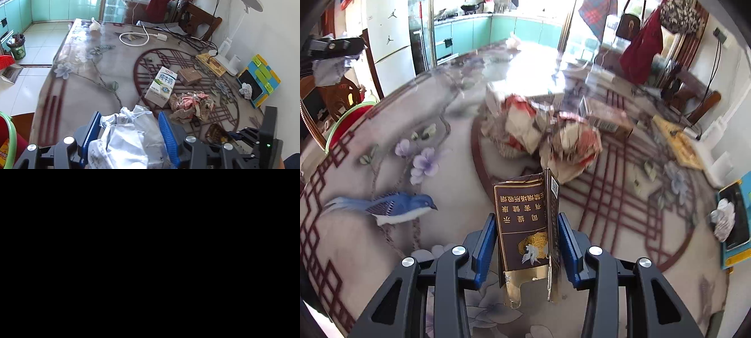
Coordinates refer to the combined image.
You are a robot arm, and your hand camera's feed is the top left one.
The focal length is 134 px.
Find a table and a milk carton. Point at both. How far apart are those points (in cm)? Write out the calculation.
Table: pixel (80, 96), depth ≈ 29.1 cm
Milk carton: pixel (162, 86), depth ≈ 31.8 cm
Offset across the image ≈ 19.5 cm
Depth offset = 31.8 - 29.1 = 2.7 cm
Straight-line distance = √(offset across the image² + depth offset²) = √(19.5² + 2.7²) = 19.7 cm
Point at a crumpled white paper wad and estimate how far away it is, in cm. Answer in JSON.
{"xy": [125, 158], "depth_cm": 7.5}
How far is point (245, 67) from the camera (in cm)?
54.5
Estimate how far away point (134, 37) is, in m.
0.560
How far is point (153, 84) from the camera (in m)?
0.315
